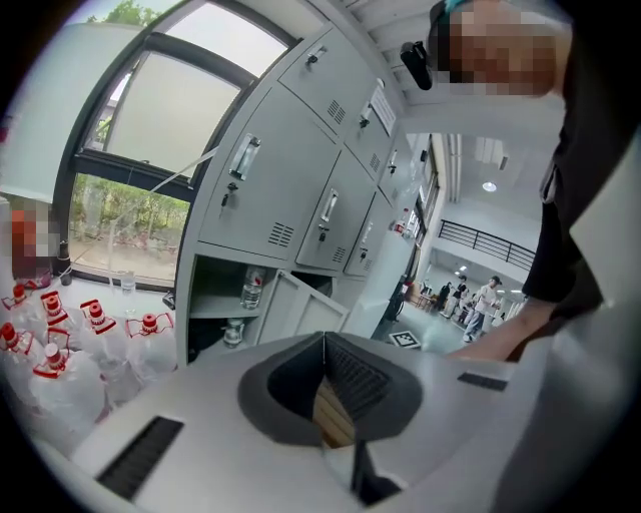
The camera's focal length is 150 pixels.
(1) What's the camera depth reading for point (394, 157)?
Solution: 68.5cm
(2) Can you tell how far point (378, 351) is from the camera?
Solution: 7.5cm
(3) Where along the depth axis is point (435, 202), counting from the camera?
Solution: 451.2cm
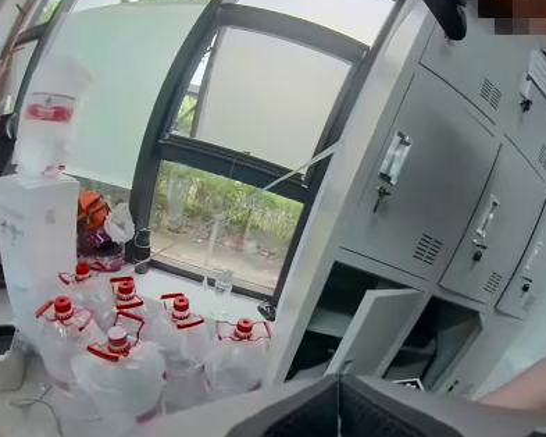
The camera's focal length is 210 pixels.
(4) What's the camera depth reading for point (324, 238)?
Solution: 45.7cm
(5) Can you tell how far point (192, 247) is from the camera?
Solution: 131.7cm
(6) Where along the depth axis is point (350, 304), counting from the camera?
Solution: 68.2cm
